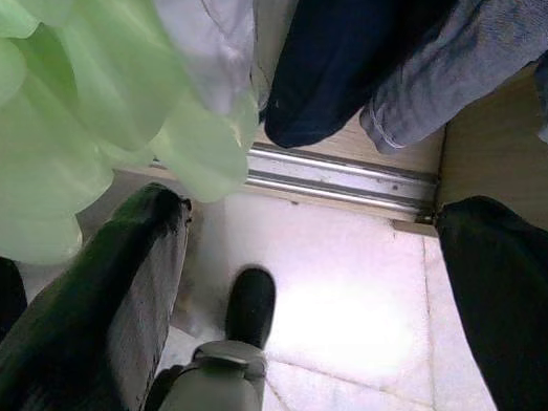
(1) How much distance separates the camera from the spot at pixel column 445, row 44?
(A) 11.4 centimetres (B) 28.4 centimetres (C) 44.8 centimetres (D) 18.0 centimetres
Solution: (D) 18.0 centimetres
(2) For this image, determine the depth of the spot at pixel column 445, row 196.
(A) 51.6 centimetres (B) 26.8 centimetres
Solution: (A) 51.6 centimetres
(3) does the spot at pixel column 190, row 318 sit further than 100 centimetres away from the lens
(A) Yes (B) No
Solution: (B) No
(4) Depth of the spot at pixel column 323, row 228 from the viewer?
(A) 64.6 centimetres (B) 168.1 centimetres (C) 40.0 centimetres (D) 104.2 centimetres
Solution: (A) 64.6 centimetres
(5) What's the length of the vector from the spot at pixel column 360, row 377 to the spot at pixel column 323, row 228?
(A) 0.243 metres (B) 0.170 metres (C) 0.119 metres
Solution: (A) 0.243 metres
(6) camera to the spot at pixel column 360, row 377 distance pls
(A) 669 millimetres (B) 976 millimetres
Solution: (A) 669 millimetres
